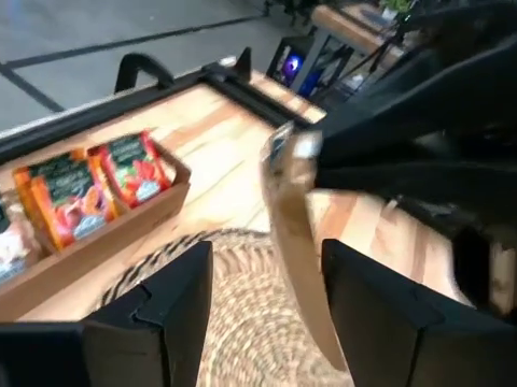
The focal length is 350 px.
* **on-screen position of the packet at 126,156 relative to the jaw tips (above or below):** above
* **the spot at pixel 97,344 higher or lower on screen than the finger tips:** lower
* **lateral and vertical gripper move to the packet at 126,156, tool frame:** 125 millimetres left / 27 millimetres down
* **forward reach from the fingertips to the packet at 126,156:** 252 millimetres
